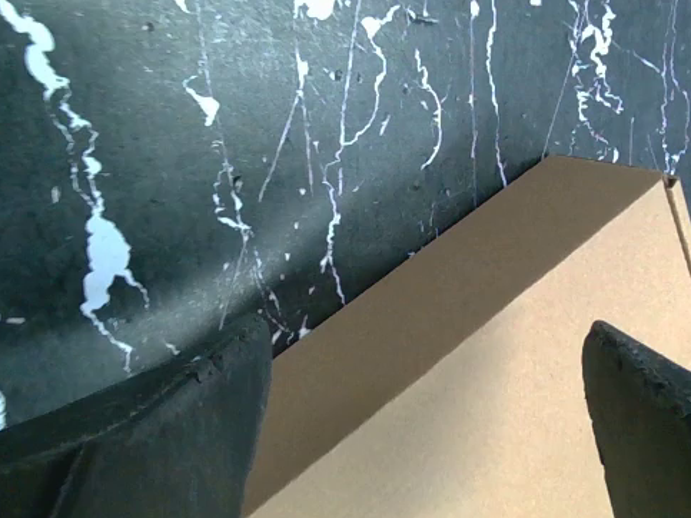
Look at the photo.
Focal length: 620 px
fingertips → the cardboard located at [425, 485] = 5 centimetres
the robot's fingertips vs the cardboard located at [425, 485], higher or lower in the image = higher
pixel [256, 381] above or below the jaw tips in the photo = below
